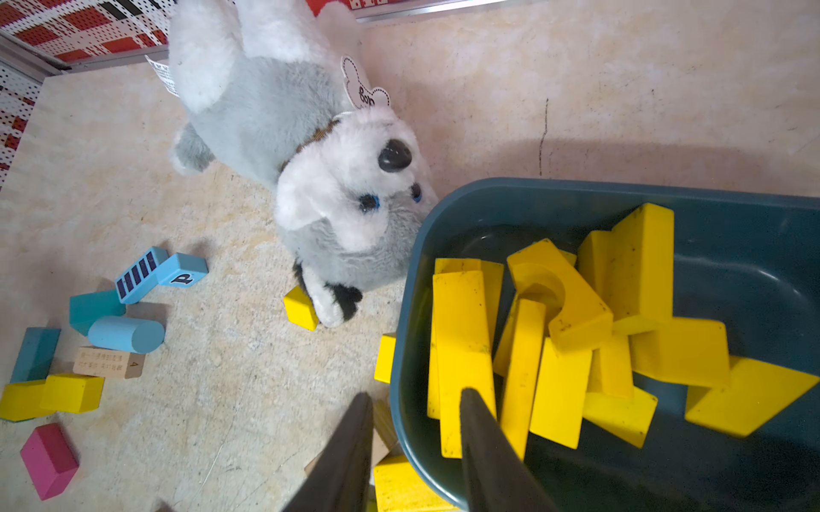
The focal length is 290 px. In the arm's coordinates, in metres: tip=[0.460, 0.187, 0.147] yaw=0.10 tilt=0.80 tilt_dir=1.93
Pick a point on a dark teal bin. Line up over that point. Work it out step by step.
Dark teal bin: at (747, 239)
Where the gripper would land: (445, 388)
Gap right in the image ≈ 0.172 m
Gap up in the image ≈ 0.077 m
Image right, in the arm's axes = (cos(yaw), sin(yaw)) = (cos(0.10), sin(0.10)) = (0.995, 0.100)
Image up, in the arm's axes = (-sin(yaw), cos(yaw)) = (-0.100, 0.995)
Move = gap right * image right + gap up * image up = 0.172 * (0.995, 0.100) + 0.077 * (-0.100, 0.995) = (0.163, 0.094) m
Target = tip + move = (0.460, 0.187) + (0.163, 0.094) = (0.623, 0.281) m
Distance to move = sqrt(0.163^2 + 0.094^2) = 0.188 m
Lined up before moving (within 0.02 m)? 0.188 >= 0.02, so no
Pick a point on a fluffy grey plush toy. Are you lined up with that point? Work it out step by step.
Fluffy grey plush toy: at (277, 118)
Where the gripper would land: (445, 388)
Gap right in the image ≈ -0.098 m
Gap up in the image ≈ 0.151 m
Image right, in the arm's axes = (cos(yaw), sin(yaw)) = (cos(0.10), sin(0.10)) = (0.995, 0.100)
Image up, in the arm's axes = (-sin(yaw), cos(yaw)) = (-0.100, 0.995)
Move = gap right * image right + gap up * image up = -0.098 * (0.995, 0.100) + 0.151 * (-0.100, 0.995) = (-0.113, 0.140) m
Target = tip + move = (0.460, 0.187) + (-0.113, 0.140) = (0.347, 0.327) m
Distance to move = sqrt((-0.113)^2 + 0.140^2) = 0.180 m
Lined up (within 0.02 m)? 0.180 >= 0.02, so no
